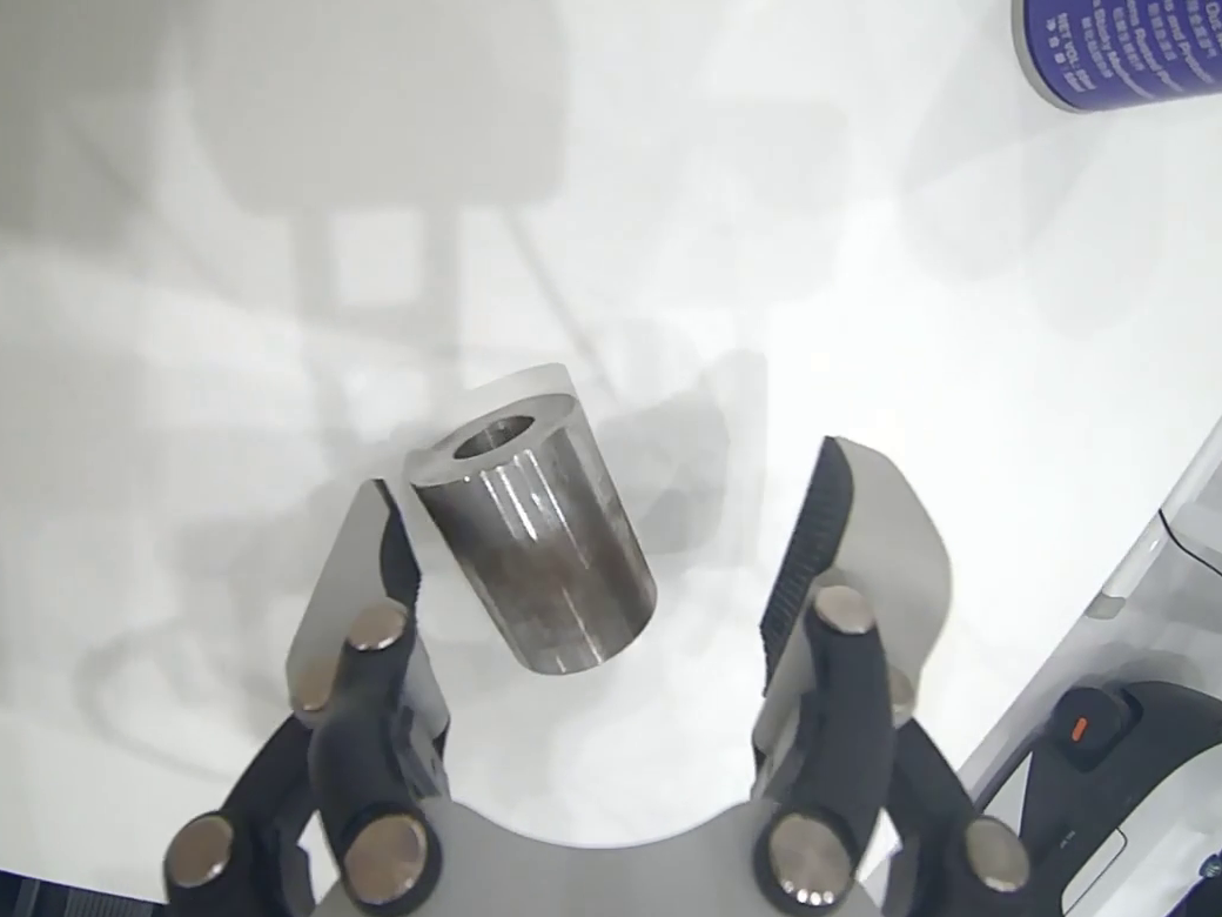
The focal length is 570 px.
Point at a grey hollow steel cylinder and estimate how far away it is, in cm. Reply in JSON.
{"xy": [518, 492], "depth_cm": 10.1}
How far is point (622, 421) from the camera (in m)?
0.14
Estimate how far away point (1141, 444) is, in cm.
16.8
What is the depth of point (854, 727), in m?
0.07
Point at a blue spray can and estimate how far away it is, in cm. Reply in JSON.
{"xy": [1108, 21], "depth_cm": 9.8}
